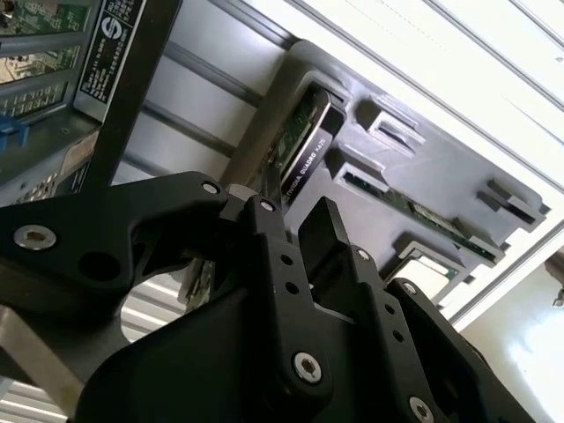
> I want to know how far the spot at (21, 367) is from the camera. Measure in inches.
about 2.4 in
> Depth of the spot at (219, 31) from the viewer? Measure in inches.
about 8.0 in
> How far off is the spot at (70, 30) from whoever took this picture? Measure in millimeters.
about 181 mm
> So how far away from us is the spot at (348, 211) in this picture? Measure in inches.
about 10.1 in
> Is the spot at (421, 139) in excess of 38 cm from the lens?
no
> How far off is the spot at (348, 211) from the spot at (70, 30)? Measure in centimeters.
about 20.1 cm
